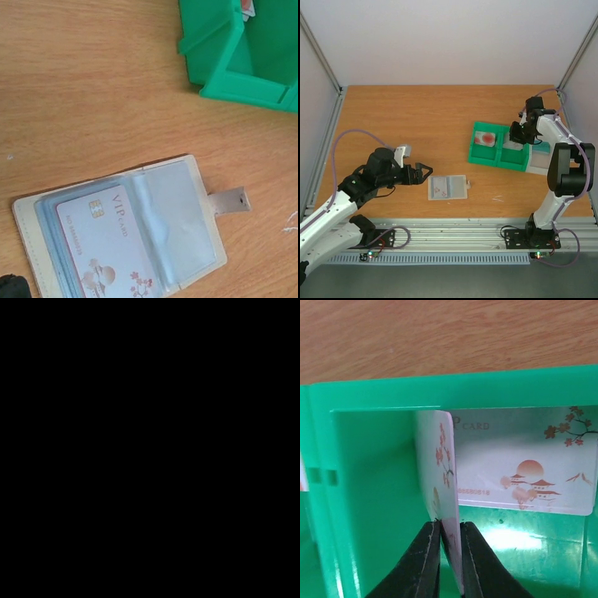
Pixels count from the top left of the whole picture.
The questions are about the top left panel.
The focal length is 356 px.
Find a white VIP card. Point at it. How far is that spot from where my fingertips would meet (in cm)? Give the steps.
Where the fingertips would meet: at (196, 296), depth ≈ 9.5 cm
White VIP card: at (102, 248), depth ≈ 24.2 cm
Forward = object depth - fingertip depth = 24.2 - 9.5 = 14.7 cm
Right of the fingertips ≈ -6.3 cm
Down from the fingertips ≈ 1.9 cm
Total distance = √(forward² + right² + down²) = √(14.7² + (-6.3)² + 1.9²) = 16.1 cm
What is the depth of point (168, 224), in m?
0.287
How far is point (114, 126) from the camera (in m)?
0.281
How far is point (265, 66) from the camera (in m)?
0.397
